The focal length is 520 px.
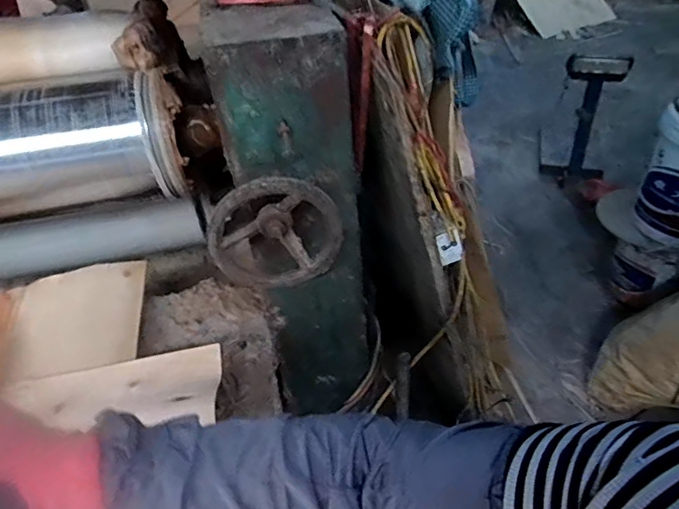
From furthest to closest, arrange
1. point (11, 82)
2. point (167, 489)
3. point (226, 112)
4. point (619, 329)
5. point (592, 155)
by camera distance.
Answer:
point (592, 155), point (619, 329), point (11, 82), point (226, 112), point (167, 489)

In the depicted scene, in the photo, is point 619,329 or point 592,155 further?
point 592,155

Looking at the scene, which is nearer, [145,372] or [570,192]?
[145,372]

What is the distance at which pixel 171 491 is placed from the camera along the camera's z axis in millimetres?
298

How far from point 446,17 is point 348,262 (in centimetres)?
36.9

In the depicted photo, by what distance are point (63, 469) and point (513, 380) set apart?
1.585 meters

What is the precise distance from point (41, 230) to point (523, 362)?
1415 millimetres

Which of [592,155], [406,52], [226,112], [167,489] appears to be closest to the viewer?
[167,489]

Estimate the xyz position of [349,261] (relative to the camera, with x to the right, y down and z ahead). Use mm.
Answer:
(16, 11, 795)

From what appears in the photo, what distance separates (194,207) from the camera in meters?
1.137

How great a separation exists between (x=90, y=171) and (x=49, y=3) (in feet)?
4.616

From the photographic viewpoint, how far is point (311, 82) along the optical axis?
60.2 cm

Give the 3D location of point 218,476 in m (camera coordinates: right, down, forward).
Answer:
(-0.071, 0.132, 0.312)

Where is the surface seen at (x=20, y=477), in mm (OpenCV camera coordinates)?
(-167, 117, 282)

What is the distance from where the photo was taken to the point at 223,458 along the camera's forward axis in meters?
0.319

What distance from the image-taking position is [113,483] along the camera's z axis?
290mm

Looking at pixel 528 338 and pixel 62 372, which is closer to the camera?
pixel 62 372

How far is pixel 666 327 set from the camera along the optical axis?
1.408m

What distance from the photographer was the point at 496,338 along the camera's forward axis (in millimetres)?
1716

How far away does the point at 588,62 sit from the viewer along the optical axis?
7.519 ft

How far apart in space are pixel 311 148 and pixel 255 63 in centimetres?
12.2

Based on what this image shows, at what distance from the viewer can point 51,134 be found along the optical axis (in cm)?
77.5

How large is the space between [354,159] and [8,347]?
56.6 centimetres
